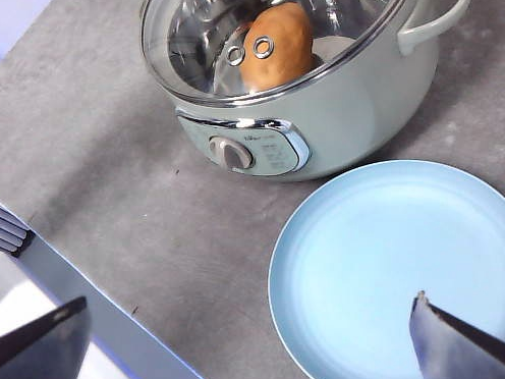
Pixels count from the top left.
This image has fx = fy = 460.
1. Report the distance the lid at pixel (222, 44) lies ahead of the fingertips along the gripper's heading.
Roughly 16 inches.
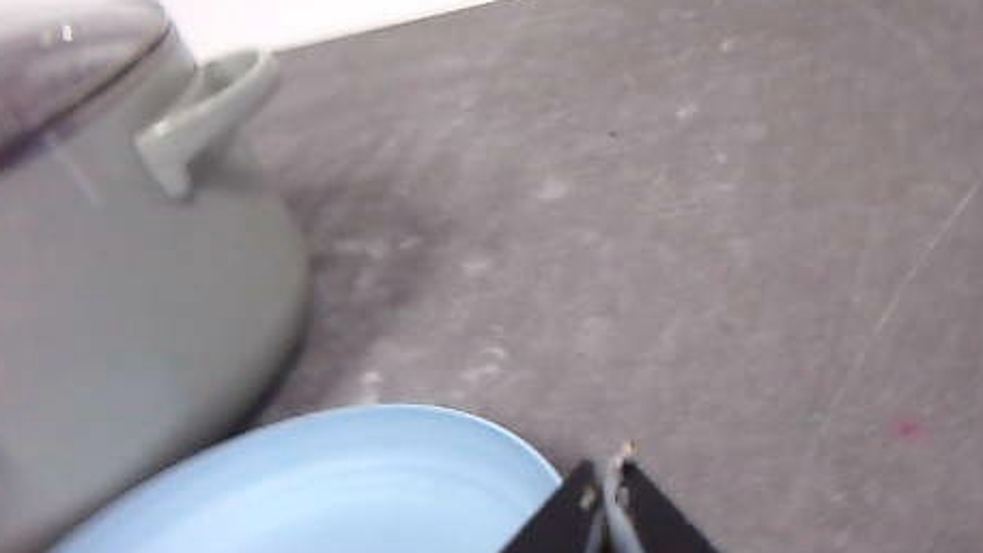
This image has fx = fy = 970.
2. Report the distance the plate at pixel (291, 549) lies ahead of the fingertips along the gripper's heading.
Roughly 6 inches.
